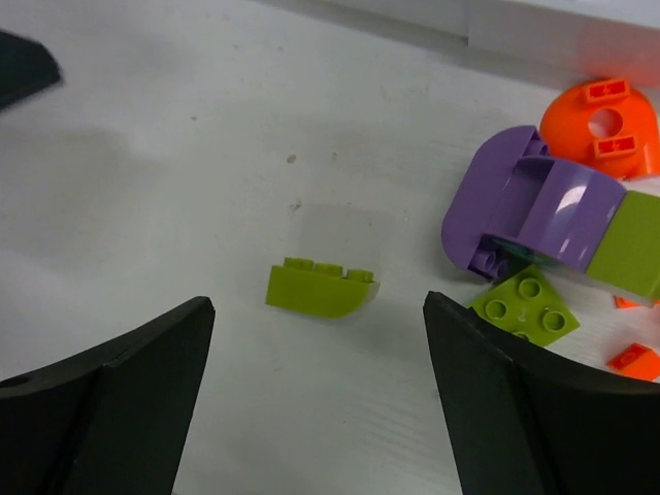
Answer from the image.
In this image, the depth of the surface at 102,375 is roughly 3.1 in.
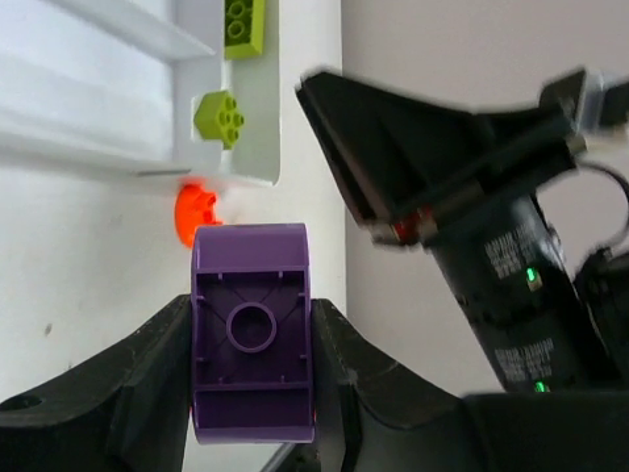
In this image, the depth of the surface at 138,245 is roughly 12.4 in.
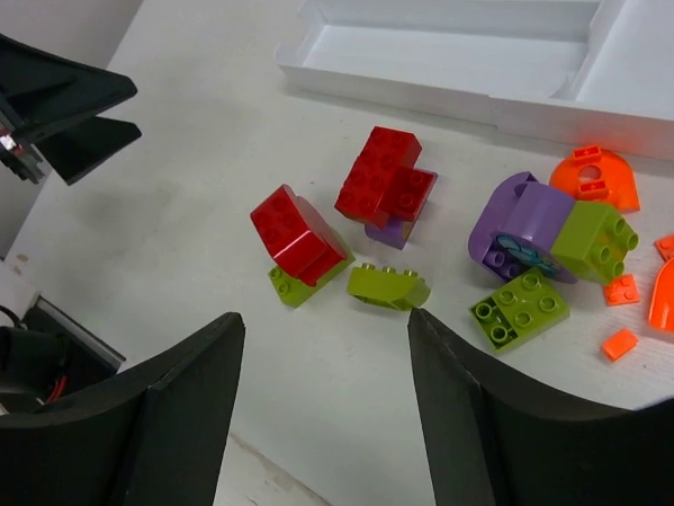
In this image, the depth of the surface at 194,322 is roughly 15.9 in.
